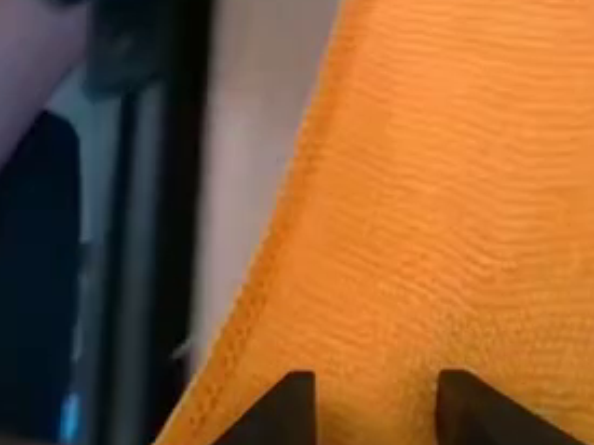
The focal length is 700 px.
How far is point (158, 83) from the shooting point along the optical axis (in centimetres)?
14.4

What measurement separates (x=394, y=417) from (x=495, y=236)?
3.1 cm

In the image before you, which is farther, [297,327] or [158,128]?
[158,128]

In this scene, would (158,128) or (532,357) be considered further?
(158,128)

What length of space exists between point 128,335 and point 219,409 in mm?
25

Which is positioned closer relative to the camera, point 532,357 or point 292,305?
point 532,357

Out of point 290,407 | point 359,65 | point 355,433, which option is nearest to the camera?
point 290,407

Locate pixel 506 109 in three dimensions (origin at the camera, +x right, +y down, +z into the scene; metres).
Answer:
(0.033, -0.018, 0.110)

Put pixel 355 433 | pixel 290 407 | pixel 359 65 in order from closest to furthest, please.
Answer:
pixel 290 407
pixel 355 433
pixel 359 65

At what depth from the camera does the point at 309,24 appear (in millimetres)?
136

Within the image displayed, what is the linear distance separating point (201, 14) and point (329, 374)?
0.271 feet

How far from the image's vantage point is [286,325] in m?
0.118

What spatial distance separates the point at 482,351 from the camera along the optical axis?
0.327 ft

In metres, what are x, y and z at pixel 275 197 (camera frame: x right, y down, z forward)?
(-0.004, -0.004, 0.129)

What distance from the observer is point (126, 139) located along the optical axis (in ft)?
0.476

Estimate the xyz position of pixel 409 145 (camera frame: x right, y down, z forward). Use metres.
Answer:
(0.019, -0.013, 0.118)

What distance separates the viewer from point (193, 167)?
0.141 m

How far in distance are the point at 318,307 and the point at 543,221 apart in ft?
0.126

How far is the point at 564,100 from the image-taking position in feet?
0.344

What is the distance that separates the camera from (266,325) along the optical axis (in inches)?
4.71

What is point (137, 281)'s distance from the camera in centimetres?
13.3

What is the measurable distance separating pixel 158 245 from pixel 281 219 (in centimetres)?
2.7
